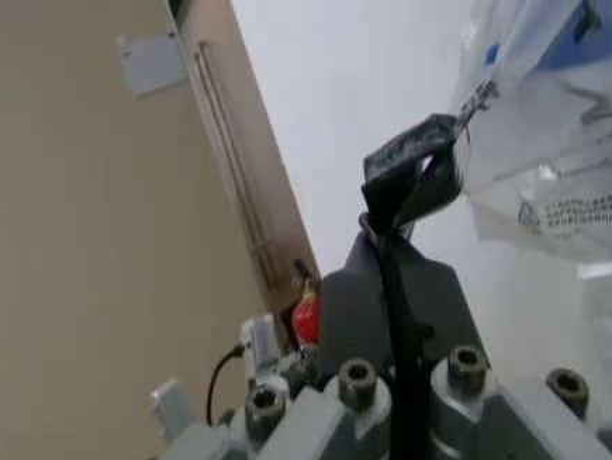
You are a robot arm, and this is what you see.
Along the viewing direction, how far away is point (x=196, y=124)? Roughly is fine. Answer: 2.2 m
I need the actual distance from point (x=111, y=345) to point (x=13, y=7), not the on-screen one. Roughly is fine. Answer: 1.1 m
Report the depth value at point (x=52, y=248). Roughly is fine. Answer: 1.9 m
distance from camera to point (x=102, y=410)? Roughly is fine. Answer: 1.9 m
How far from the camera would you say point (x=55, y=270) is? Roughly is fine. Answer: 1.9 m
